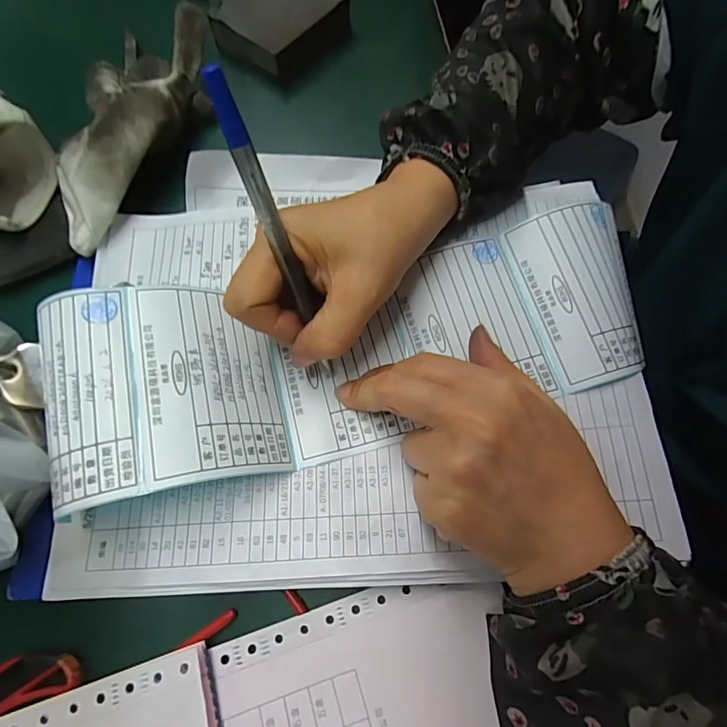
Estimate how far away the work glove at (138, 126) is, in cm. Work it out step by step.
Opposite edges: (207, 18), (61, 196)
True size: about 14.3 cm
Apparent size = sqrt((207 - 61)^2 + (196 - 18)^2) = 230 px
Focal length: about 450 px
Distance from the camera = focal length * true size / apparent size = 450 * 14.3 / 230 = 28.0 cm
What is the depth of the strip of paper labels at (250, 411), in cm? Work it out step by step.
Opposite edges: (45, 408), (626, 290)
True size: about 30.7 cm
Apparent size = sqrt((626 - 45)^2 + (408 - 290)^2) = 593 px
Distance from the camera = focal length * true size / apparent size = 450 * 30.7 / 593 = 23.3 cm
